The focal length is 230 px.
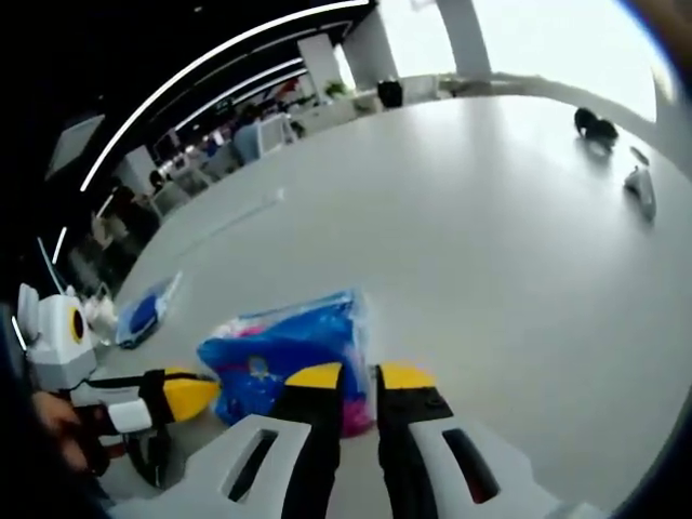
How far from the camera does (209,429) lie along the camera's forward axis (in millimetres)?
128

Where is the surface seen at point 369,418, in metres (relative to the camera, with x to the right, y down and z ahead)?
(0.007, 0.090, 0.111)

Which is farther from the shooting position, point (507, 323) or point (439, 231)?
point (439, 231)

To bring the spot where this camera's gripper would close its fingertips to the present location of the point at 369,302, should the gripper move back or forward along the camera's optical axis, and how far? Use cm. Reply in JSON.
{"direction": "forward", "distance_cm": 5.7}

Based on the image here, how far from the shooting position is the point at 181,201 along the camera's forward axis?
79.37 inches

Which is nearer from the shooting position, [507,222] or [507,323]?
[507,323]

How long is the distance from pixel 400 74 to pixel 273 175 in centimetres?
409.3

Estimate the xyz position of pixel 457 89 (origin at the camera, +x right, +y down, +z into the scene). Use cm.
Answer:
(114.1, -196.5, 184.1)

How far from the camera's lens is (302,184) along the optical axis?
42.1 centimetres

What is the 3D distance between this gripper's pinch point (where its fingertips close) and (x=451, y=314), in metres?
0.066

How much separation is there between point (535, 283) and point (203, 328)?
33.8cm

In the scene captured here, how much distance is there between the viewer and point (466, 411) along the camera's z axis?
0.342 ft

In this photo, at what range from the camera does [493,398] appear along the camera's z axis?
0.103 meters

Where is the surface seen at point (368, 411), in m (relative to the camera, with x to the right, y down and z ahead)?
(0.007, 0.085, 0.113)

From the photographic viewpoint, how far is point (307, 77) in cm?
388.8

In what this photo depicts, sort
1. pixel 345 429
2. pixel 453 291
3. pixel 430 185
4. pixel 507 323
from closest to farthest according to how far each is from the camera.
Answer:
1. pixel 345 429
2. pixel 507 323
3. pixel 453 291
4. pixel 430 185

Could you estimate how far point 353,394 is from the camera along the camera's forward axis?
11.2 centimetres

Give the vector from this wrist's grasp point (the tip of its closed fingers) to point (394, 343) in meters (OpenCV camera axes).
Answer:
(0.015, 0.001, 0.026)

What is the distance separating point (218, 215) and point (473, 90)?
2549 millimetres

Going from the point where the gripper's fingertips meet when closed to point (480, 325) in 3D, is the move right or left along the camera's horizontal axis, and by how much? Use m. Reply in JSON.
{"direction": "right", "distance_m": 0.076}

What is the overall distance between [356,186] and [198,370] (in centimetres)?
32.5

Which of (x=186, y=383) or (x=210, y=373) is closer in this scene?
(x=186, y=383)

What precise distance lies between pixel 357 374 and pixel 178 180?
2.837m

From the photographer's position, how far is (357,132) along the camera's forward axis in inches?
24.50

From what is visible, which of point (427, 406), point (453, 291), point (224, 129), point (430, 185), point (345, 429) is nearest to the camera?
point (427, 406)

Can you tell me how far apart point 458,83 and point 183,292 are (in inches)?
113.47

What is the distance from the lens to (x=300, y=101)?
4.211m
